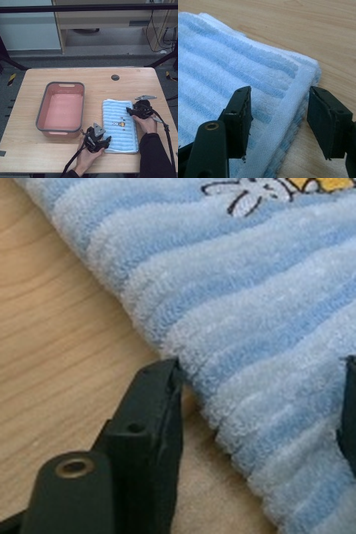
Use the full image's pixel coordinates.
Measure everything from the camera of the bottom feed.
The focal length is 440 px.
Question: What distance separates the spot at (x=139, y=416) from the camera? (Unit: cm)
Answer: 7cm from the camera.

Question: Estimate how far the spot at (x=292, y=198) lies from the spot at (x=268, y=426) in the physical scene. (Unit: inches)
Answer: Just about 3in.

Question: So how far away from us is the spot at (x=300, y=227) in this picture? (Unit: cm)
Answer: 12cm from the camera.

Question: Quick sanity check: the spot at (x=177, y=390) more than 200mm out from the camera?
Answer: no

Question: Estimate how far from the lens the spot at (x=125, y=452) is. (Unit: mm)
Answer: That's 69mm.

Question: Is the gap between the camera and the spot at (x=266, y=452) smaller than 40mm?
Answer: no

